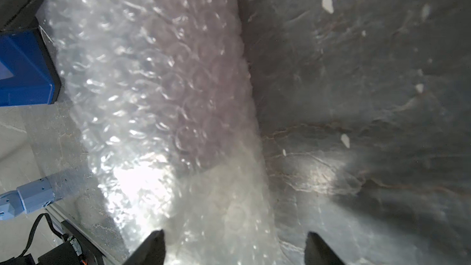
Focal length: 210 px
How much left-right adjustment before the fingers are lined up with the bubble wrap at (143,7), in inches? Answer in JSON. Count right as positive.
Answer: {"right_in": -1.5}
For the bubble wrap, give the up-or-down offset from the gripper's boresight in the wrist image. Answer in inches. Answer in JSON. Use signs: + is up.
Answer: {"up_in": 3.4}
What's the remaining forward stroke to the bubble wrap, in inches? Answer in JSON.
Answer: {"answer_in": 1.1}
